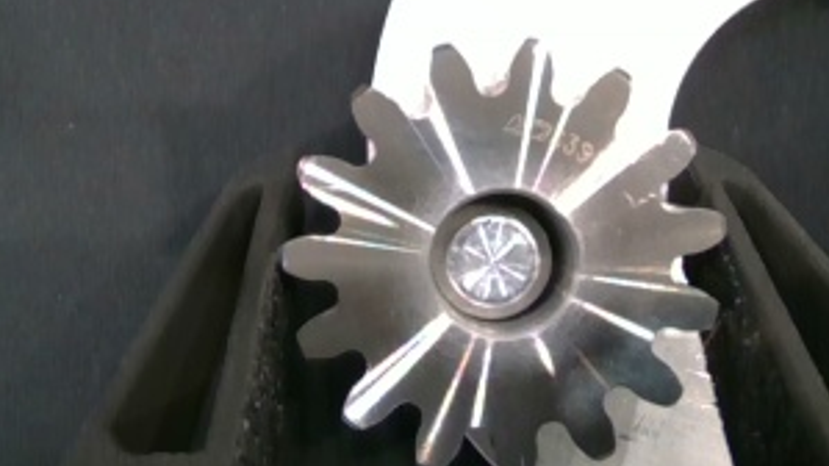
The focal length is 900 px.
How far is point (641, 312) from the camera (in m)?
0.098
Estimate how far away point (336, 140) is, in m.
0.137
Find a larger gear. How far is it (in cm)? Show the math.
Pixel: (519, 303)
Edge pixels: (475, 444), (536, 52)
Span in the image = √((536 - 475)² + (444 - 52)²) = 397 px
True span ≈ 4.4 cm
Distance = focal length · true span / span in the image = 900 · 4.4 / 397 = 10.0 cm
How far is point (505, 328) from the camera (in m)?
0.100
